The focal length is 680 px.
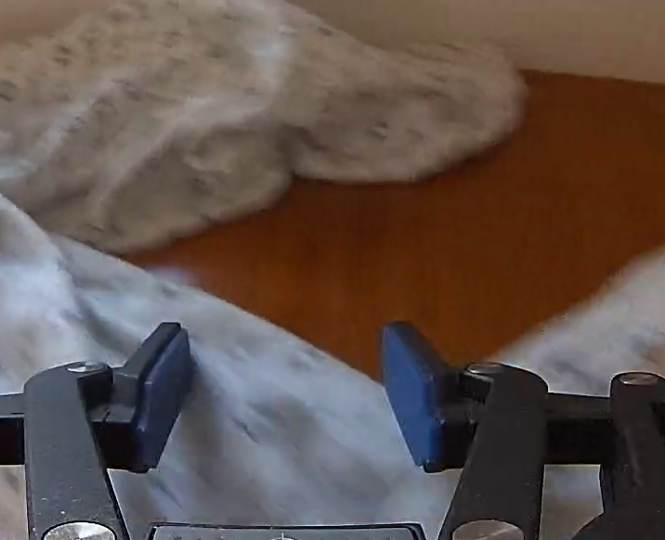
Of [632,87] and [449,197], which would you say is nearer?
[449,197]

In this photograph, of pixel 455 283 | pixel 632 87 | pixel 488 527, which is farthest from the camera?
pixel 632 87

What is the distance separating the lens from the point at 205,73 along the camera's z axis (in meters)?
0.25

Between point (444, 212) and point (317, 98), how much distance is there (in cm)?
6.2

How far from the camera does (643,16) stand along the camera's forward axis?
337mm

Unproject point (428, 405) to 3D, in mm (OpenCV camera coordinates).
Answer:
(14, 20, 100)

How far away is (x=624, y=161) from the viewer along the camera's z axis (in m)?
0.28

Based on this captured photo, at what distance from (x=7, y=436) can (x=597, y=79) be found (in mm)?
333

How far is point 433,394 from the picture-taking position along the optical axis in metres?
0.10

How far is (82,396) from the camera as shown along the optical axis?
8.7 centimetres

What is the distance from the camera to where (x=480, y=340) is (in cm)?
21.2

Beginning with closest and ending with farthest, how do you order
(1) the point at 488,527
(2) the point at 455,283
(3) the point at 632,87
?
1. (1) the point at 488,527
2. (2) the point at 455,283
3. (3) the point at 632,87

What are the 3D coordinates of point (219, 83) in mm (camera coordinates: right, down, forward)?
(-41, -68, 250)

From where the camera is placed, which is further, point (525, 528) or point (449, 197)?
point (449, 197)

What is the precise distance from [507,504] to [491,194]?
0.21 metres

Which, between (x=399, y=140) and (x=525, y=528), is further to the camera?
(x=399, y=140)

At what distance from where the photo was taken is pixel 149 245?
0.24 m

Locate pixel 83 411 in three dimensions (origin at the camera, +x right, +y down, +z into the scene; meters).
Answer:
(-0.030, 0.018, 0.082)

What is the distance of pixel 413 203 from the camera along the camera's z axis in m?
0.26

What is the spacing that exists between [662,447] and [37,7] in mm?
429

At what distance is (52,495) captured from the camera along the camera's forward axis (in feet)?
0.21

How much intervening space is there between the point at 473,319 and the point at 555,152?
0.11 metres

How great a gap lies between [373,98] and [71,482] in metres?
0.22
